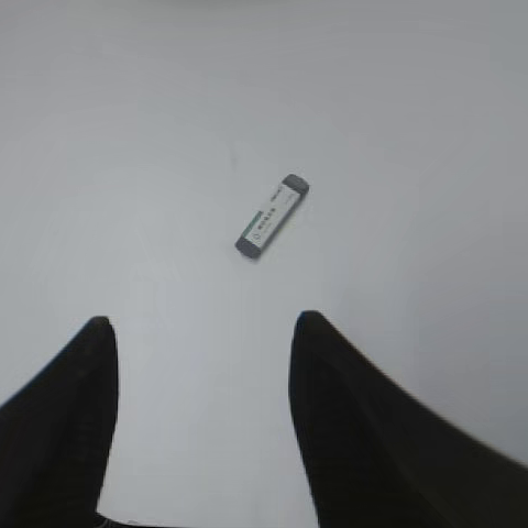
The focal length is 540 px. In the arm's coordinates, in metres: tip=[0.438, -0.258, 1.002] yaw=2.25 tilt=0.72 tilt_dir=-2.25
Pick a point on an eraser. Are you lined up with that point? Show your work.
Eraser: at (292, 189)
Going straight down, the gripper lands at: (265, 379)
Error right in the picture ≈ 0.023 m
Error up in the picture ≈ 0.119 m
Picture right, in the arm's axes = (cos(yaw), sin(yaw)) = (cos(2.25), sin(2.25)) = (-0.628, 0.778)
Picture up, in the arm's axes = (-sin(yaw), cos(yaw)) = (-0.778, -0.628)
Move = error right * picture right + error up * picture up = 0.023 * (-0.628, 0.778) + 0.119 * (-0.778, -0.628) = (-0.107, -0.057) m
New position = tip + move = (0.438, -0.258) + (-0.107, -0.057) = (0.331, -0.315) m
Distance to move = sqrt((-0.107)^2 + (-0.057)^2) = 0.121 m
Lined up (within 0.02 m)? 0.121 >= 0.02, so no
